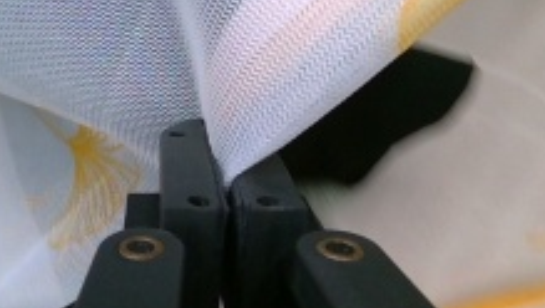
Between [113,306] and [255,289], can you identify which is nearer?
[113,306]

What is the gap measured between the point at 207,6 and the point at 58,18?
0.034 metres

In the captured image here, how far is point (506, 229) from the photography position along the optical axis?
0.190 meters

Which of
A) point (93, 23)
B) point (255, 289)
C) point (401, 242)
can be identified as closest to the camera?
point (255, 289)

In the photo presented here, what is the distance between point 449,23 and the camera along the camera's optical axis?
0.754 feet

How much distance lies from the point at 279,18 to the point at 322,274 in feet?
0.142

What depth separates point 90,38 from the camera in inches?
4.20

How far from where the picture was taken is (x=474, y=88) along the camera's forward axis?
0.706ft

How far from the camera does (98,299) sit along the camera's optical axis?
5.9cm

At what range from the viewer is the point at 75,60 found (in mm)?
109

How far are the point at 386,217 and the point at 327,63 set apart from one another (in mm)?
117

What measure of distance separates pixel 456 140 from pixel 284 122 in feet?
0.428

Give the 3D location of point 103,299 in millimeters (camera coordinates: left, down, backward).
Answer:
(19, 17, -59)

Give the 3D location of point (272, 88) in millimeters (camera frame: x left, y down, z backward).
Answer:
(0, -11, -91)

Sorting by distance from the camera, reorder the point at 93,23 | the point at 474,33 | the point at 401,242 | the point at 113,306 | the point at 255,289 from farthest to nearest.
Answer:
the point at 474,33 → the point at 401,242 → the point at 93,23 → the point at 255,289 → the point at 113,306

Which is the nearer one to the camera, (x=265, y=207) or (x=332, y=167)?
(x=265, y=207)

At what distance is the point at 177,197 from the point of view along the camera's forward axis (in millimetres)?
80

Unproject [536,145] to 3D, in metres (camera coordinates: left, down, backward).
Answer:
(-0.088, -0.003, -0.202)

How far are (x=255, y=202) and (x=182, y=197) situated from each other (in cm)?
1.1

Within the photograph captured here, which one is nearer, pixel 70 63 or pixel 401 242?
pixel 70 63

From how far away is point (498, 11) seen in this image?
22.9 centimetres

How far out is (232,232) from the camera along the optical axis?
84 mm

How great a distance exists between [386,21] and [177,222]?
0.145 feet
